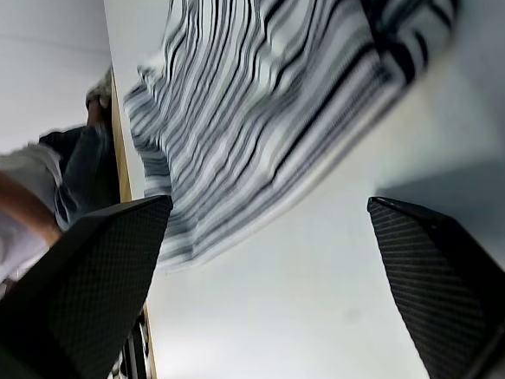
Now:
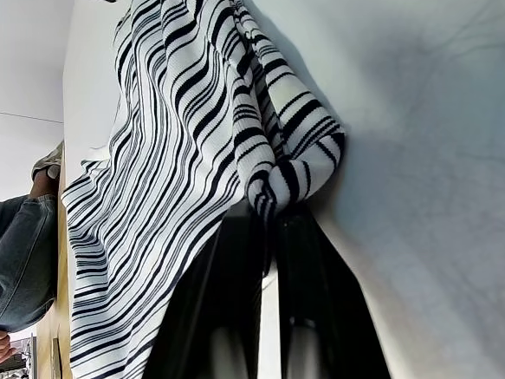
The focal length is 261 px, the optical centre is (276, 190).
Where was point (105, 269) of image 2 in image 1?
[168, 173]
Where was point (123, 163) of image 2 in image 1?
[179, 67]
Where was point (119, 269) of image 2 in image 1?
[182, 171]
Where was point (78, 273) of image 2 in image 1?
[145, 176]
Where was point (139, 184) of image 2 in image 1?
[197, 87]
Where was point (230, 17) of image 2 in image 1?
out of view
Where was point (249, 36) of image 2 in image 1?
out of view
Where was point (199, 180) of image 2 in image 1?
[263, 67]
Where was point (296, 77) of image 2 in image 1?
out of view
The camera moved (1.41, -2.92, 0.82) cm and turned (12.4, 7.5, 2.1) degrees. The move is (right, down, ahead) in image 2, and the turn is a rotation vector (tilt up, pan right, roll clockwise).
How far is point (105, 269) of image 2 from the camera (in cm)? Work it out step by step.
In image 1: (168, 173)
Lens distortion: small
Corrected for the turn = (168, 173) rotated by (-12.4, -7.5, -2.1) degrees = (124, 236)
Parallax in y = 236 - 269 = -33 px
Pixels from centre = 236 - 190 = 46 px
Depth = (focal length * move down - pixels from centre * move ahead) / parallax = (261 * (-2.92) - 46 * 0.82) / (-33) = (-762.12 - 37.72) / (-33) = -799.84 / (-33) = 24.2 cm
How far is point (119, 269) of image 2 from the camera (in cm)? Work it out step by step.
In image 1: (182, 171)
Lens distortion: small
Corrected for the turn = (182, 171) rotated by (-12.4, -7.5, -2.1) degrees = (140, 233)
Parallax in y = 233 - 269 = -36 px
Pixels from centre = 233 - 190 = 43 px
Depth = (focal length * move down - pixels from centre * move ahead) / parallax = (261 * (-2.92) - 43 * 0.82) / (-36) = (-762.12 - 35.26) / (-36) = -797.38 / (-36) = 22.1 cm
